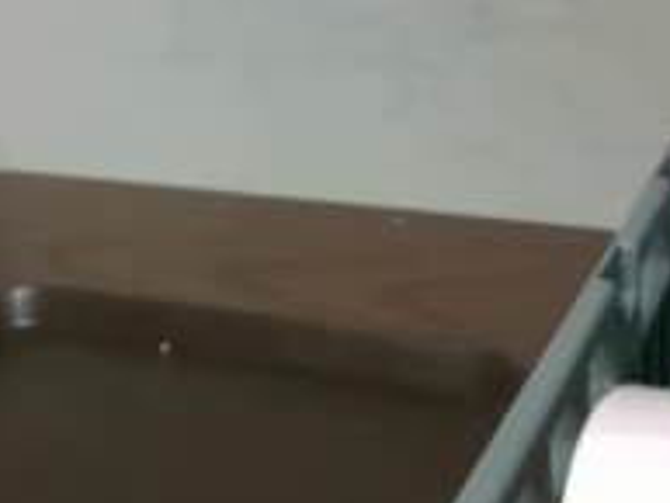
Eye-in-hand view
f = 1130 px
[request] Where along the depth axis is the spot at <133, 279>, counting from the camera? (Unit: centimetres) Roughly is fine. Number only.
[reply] 62
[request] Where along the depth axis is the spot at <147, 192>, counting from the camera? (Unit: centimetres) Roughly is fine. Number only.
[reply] 74
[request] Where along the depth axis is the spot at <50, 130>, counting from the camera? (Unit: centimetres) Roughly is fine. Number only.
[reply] 77
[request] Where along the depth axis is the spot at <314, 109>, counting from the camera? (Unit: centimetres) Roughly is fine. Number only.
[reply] 68
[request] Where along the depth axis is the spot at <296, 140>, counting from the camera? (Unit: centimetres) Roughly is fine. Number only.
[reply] 69
